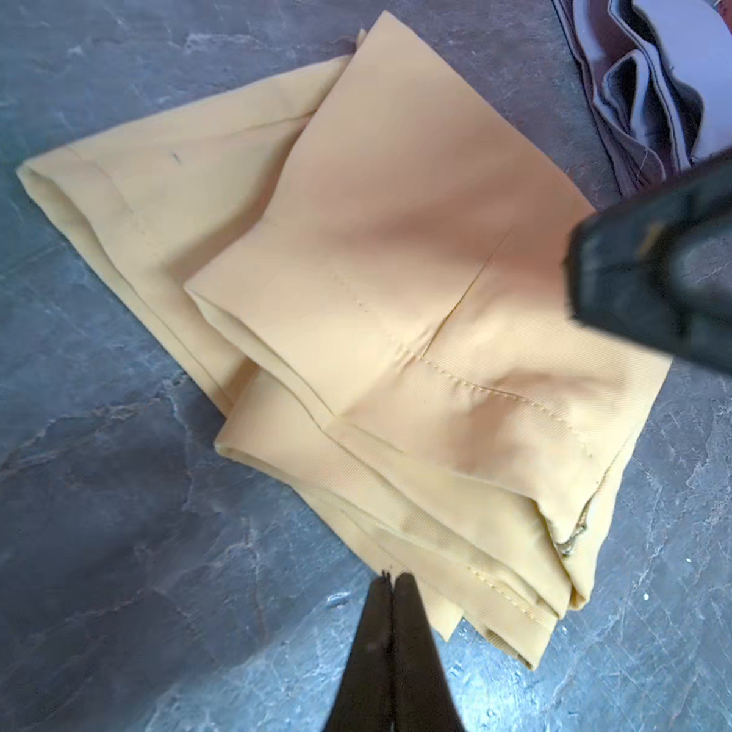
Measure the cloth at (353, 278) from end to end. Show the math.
Physical span ≈ 23.0 cm
Opposite edges: (174, 110), (610, 517)
Span in the image = sqrt((610 - 174)^2 + (517 - 110)^2) = 596 px
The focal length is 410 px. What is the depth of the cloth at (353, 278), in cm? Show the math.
Distance = focal length * physical span / span in the image = 410 * 23.0 / 596 = 15.8 cm
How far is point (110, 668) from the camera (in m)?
0.12
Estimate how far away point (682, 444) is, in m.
0.25
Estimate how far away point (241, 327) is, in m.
0.13
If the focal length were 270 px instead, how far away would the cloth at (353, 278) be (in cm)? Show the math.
Distance = focal length * physical span / span in the image = 270 * 23.0 / 596 = 10.4 cm
